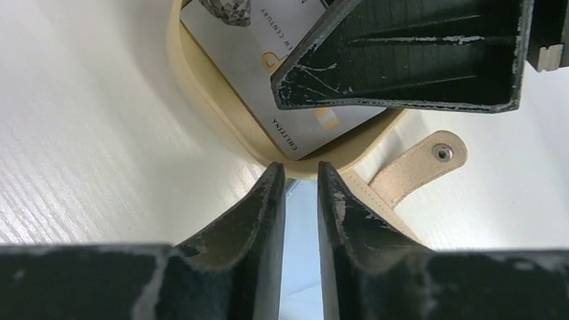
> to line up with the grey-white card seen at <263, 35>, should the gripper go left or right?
Left.
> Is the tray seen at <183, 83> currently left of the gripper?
Yes.
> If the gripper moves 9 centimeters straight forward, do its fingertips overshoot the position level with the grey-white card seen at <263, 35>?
Yes.
